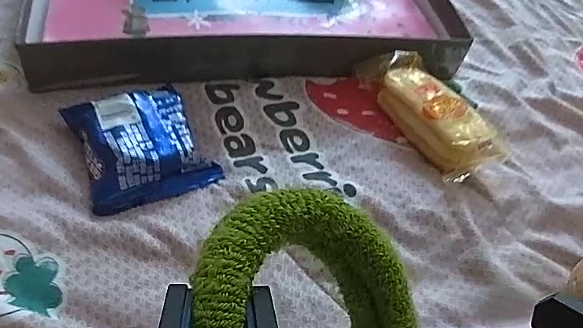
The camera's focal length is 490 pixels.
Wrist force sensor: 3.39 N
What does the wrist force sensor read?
The wrist force sensor reads 3.39 N.
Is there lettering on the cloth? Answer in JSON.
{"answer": "yes"}
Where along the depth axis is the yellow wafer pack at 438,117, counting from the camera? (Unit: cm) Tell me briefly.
25.6 cm.
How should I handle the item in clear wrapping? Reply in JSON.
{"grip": "gentle", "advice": "Hold it lightly by its sides so the contents aren't crushed."}
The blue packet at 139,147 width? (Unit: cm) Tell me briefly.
Somewhere near 5.8 cm.
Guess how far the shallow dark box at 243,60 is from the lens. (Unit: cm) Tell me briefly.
It's about 29.3 cm away.
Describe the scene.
A patterned cloth with printed lettering is spread out, with a blue packet and a yellowish wrapped snack lying on it. A shallow dark box with a pink interior sits at the back. In front, a gripper holds a fuzzy green loop.
